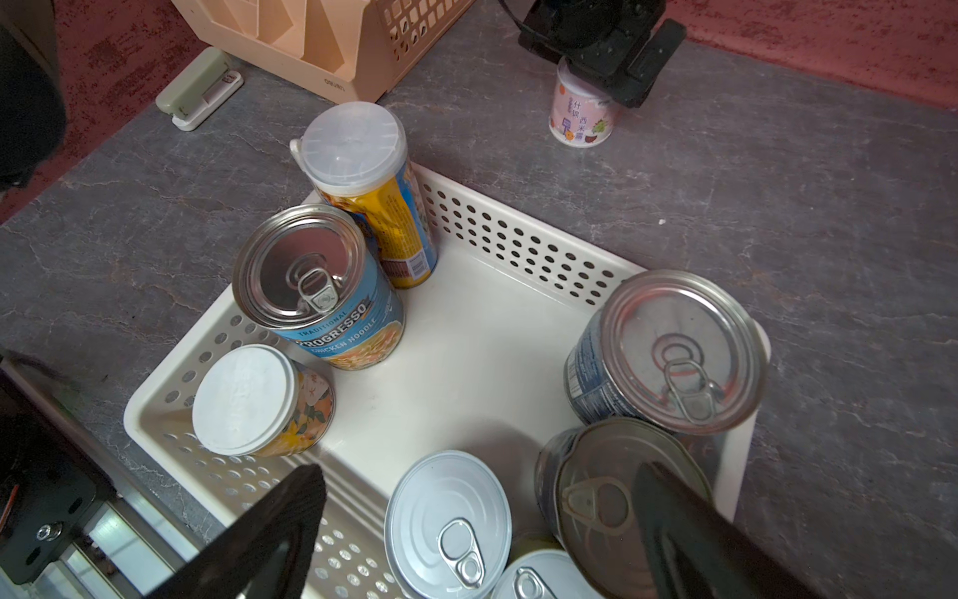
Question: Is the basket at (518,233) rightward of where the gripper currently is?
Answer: Yes.

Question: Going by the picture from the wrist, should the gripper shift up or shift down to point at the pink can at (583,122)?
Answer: up

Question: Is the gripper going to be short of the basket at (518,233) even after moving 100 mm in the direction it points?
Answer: Yes.

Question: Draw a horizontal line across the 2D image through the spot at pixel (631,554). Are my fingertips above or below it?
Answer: Above.

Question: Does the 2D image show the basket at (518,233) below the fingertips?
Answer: No.

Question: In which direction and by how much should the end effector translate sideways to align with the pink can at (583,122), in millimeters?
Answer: right by 116

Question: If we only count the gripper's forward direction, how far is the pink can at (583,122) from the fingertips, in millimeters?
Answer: 338

